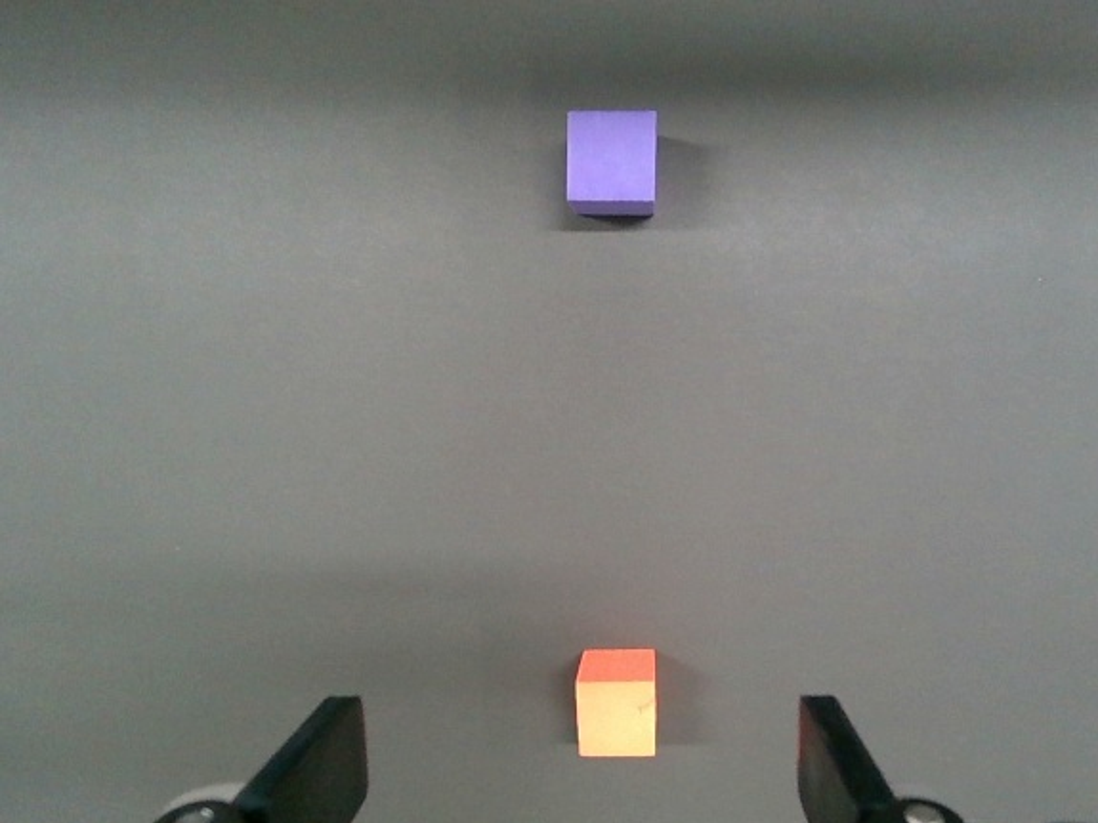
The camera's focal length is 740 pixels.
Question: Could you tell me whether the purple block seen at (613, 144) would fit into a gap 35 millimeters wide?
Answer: no

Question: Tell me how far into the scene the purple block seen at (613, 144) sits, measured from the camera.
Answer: Maybe 520 millimeters.

